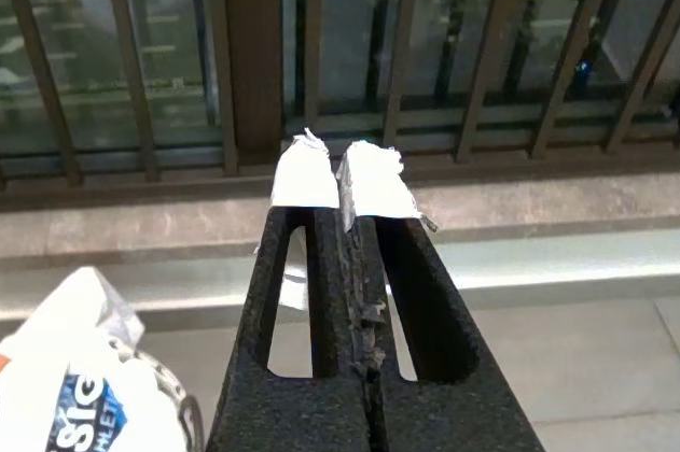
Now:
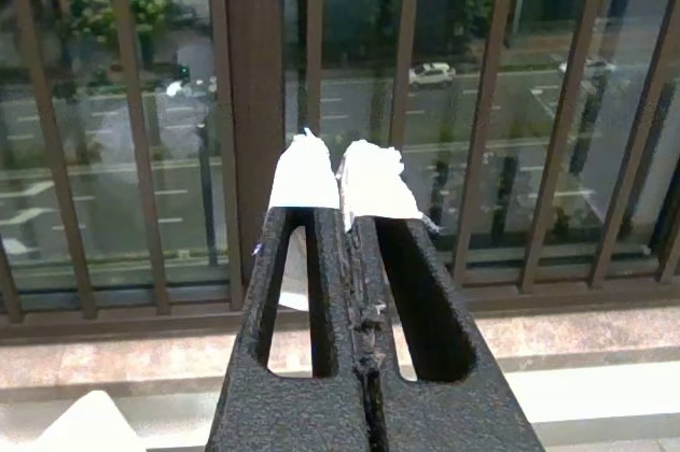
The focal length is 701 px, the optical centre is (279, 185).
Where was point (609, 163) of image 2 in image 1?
[645, 12]
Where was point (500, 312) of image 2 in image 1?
[507, 177]
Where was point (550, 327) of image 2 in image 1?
[558, 194]
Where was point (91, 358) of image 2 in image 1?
[79, 226]
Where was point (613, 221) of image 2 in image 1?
[641, 78]
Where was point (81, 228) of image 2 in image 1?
[58, 89]
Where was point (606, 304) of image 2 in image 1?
[619, 169]
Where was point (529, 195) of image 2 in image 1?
[551, 47]
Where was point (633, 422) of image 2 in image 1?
[631, 283]
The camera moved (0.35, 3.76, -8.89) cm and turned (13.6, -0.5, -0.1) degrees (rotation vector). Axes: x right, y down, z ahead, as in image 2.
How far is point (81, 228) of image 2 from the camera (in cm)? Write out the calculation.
In image 1: (58, 89)
Lens distortion: small
Corrected for the turn = (58, 89) rotated by (-13.6, 0.5, 0.1) degrees = (66, 256)
Shift in y = 256 - 228 = 28 px
Pixels from centre = 256 - 185 = 71 px
Depth = (focal length * move down - pixels from centre * move ahead) / shift = (701 * 3.76 - 71 * (-8.89)) / 28 = (2635.76 - (-631.19)) / 28 = 3266.95 / 28 = 116.7 cm
